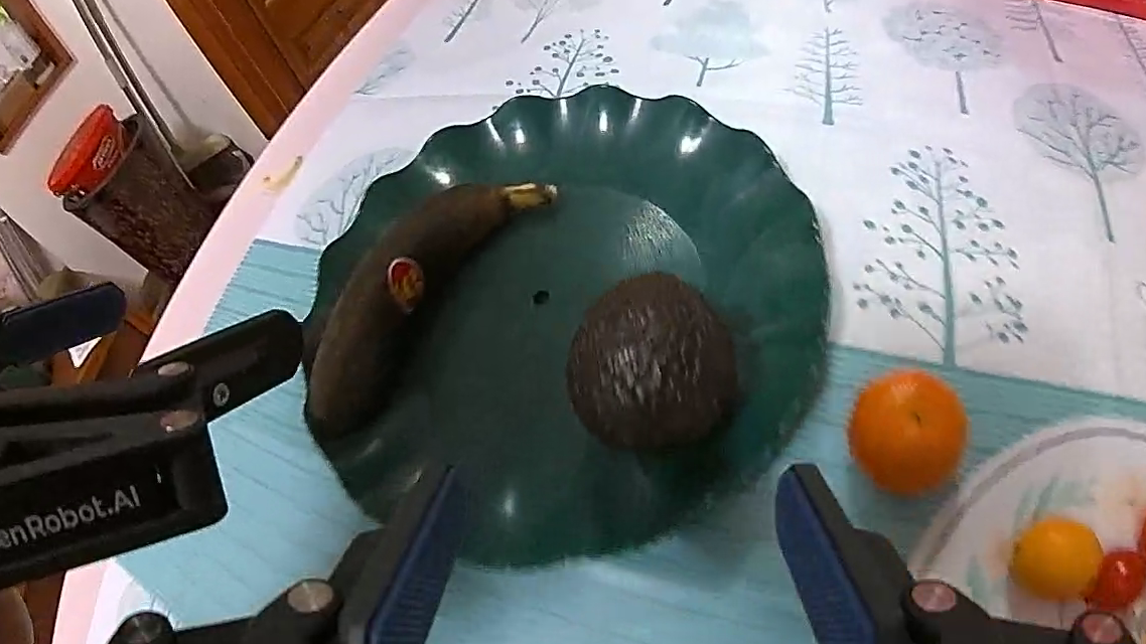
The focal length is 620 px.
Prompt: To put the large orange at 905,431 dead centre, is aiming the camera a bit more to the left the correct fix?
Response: no

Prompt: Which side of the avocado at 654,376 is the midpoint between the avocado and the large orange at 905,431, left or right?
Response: right

